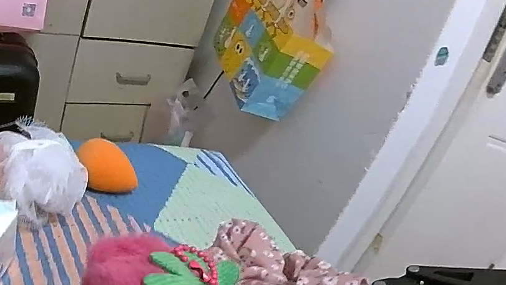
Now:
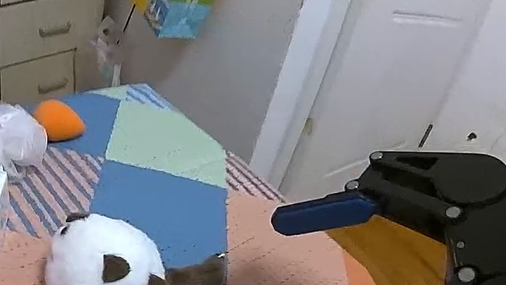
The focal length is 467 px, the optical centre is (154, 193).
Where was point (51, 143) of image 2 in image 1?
[90, 192]
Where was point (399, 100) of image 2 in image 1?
[471, 233]
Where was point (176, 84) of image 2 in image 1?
[250, 164]
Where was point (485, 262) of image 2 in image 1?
moved
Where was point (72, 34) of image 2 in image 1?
[149, 88]
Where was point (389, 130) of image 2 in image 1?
[453, 263]
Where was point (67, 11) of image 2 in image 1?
[151, 62]
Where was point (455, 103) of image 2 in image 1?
out of view
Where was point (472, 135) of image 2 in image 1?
out of view
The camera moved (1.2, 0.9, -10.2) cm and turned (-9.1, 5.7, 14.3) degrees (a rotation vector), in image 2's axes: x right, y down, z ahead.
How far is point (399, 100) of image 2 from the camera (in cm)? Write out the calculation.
Match in image 1: (471, 233)
Lens distortion: too large to triangulate
Estimated depth: about 121.9 cm
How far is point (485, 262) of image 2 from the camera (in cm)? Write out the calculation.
Match in image 1: it moved, so can't triangulate
Estimated depth: about 15.6 cm
